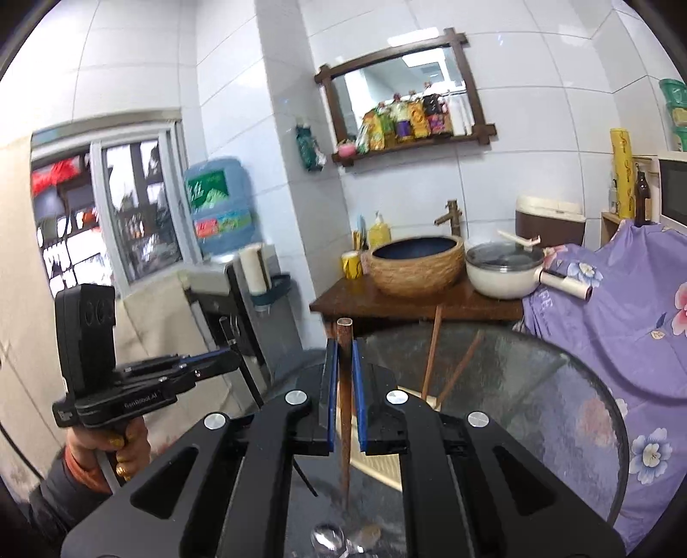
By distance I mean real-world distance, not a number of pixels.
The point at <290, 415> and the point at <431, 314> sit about 803 millimeters from each other.
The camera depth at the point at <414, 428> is 64 millimeters.
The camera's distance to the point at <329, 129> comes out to 1219 millimeters.
